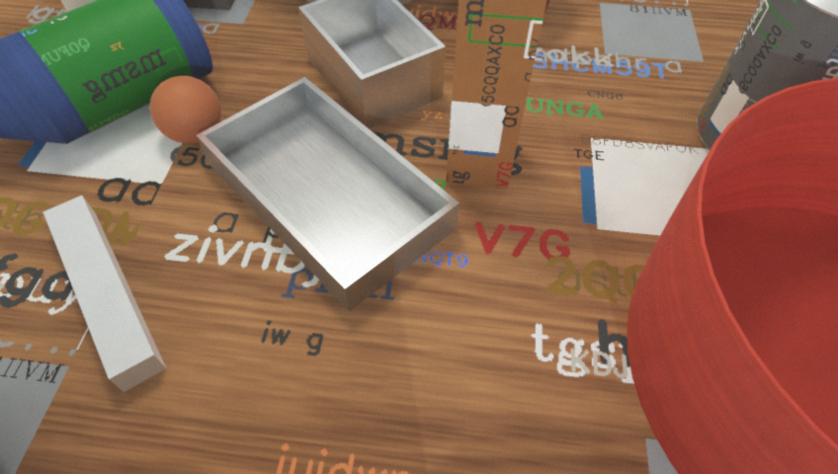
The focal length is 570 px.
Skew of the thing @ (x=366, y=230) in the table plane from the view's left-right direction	47°
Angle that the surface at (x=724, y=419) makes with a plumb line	1°
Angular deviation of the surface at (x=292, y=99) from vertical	0°
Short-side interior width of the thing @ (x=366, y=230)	69 millimetres
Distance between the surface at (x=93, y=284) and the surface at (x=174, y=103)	111 millimetres
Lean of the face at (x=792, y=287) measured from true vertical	90°
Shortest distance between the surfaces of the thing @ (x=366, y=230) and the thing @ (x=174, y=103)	7 millimetres
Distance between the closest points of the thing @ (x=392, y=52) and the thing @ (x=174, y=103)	73 millimetres
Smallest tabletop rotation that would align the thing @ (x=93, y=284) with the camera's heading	35°
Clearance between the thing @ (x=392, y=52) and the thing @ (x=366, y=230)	13 millimetres
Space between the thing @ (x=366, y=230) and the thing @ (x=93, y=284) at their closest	68 millimetres
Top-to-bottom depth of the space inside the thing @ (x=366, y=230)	20 millimetres
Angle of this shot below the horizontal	55°
